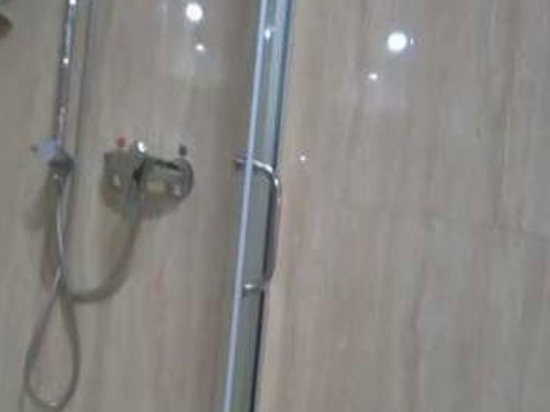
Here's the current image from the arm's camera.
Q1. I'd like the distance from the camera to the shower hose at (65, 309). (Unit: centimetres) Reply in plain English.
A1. Maybe 113 centimeters.

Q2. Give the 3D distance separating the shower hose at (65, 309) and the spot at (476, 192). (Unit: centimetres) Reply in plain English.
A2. Around 97 centimeters.

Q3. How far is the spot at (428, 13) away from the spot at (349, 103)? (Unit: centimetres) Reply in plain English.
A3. Around 24 centimeters, point to point.

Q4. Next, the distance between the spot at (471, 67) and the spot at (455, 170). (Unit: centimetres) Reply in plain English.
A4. Best guess: 18 centimeters.

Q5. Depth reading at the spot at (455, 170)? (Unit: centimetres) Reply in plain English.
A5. 126 centimeters, roughly.

